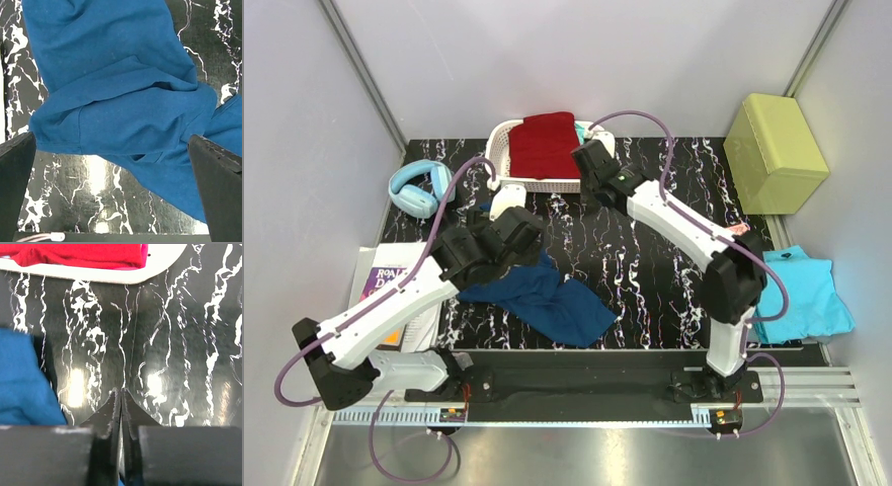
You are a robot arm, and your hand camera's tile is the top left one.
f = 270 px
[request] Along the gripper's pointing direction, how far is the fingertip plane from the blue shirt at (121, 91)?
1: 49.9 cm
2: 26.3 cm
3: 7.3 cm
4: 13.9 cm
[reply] 4
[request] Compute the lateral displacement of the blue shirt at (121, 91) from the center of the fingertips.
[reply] 0.8 cm right
